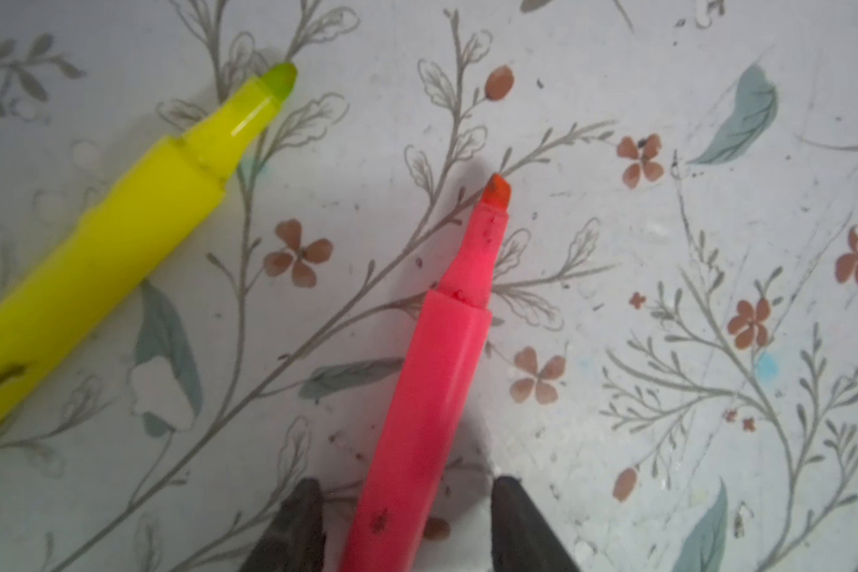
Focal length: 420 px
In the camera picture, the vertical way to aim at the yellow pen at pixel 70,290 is up.
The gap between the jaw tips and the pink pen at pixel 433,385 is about 1.2 in.
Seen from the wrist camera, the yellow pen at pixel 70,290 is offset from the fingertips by 2.4 in left.
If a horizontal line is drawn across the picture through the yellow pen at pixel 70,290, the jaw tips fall below it.
